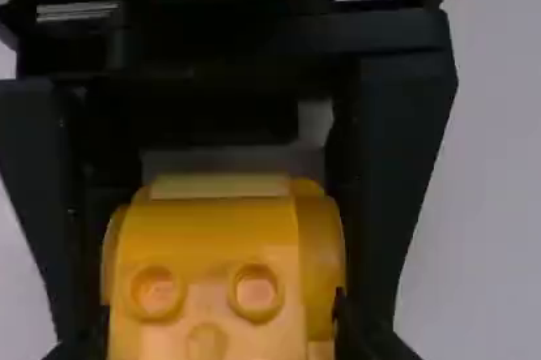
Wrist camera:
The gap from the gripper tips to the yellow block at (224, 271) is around 15 mm.
